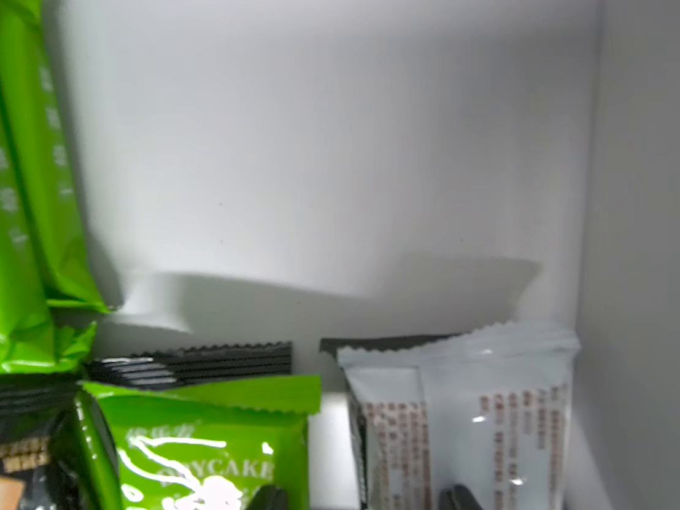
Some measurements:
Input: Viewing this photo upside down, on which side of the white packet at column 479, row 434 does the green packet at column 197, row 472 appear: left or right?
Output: right
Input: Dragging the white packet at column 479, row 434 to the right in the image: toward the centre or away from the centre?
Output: away from the centre
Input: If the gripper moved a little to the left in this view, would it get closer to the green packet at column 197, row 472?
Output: yes
